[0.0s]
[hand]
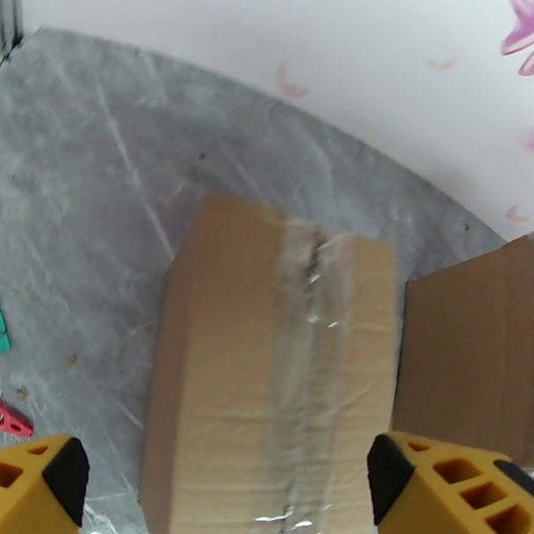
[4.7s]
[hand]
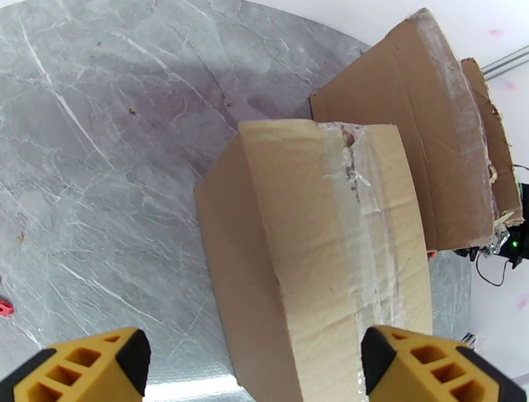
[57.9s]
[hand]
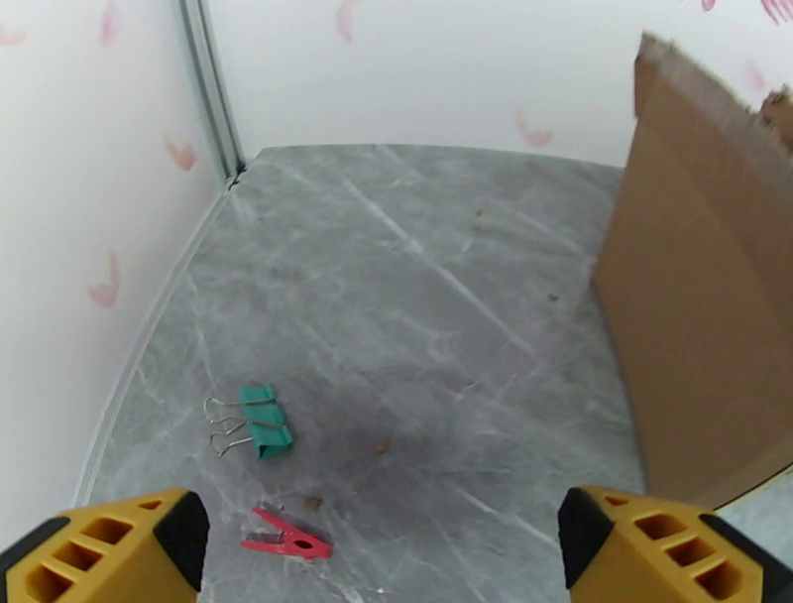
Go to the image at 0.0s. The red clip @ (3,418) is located 10.8 inches from the end effector's fingertips.
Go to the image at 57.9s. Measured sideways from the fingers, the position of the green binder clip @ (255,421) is 3.5 inches to the left.
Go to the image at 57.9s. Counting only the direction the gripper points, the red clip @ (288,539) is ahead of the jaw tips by 2.7 inches.
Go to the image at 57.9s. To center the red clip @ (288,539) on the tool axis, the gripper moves 2.4 inches to the left and 5.2 inches down.
